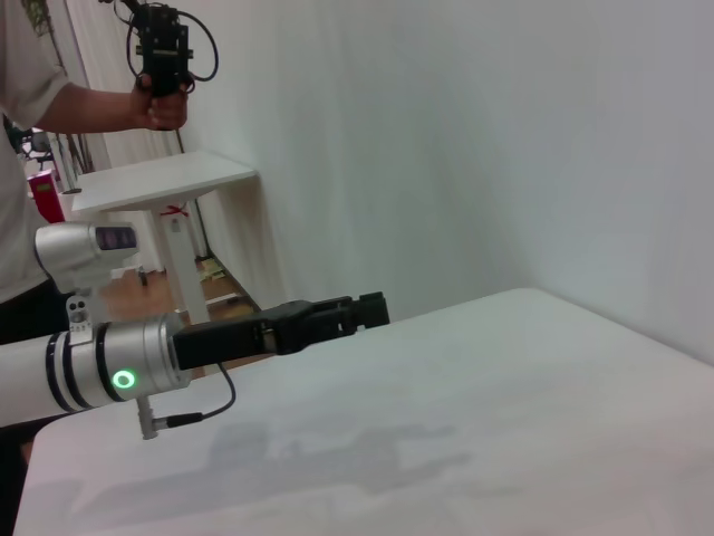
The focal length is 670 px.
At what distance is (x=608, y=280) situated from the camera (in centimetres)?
73.0

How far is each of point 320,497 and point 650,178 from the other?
0.417 meters

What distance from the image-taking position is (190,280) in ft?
7.000

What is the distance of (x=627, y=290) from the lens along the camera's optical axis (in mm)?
709

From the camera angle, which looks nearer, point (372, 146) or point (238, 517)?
point (238, 517)

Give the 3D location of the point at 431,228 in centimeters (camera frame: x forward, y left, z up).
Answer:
(106.5, -10.5, 6.5)

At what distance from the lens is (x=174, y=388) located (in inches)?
17.88

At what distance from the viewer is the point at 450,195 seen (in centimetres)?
98.5

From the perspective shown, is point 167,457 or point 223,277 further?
point 223,277

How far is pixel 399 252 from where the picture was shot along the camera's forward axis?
3.919ft

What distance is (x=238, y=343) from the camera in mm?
455

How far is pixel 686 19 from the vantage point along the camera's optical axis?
1.843ft

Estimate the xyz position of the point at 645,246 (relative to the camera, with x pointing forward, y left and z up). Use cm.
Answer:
(66.9, -27.6, 2.3)

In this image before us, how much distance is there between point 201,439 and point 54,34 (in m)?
2.839

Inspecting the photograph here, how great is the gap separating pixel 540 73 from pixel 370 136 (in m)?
0.477

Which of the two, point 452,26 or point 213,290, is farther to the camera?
point 213,290

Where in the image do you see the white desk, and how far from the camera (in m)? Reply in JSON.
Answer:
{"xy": [446, 437], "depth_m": 0.573}

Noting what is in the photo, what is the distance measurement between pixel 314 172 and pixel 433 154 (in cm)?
55.5
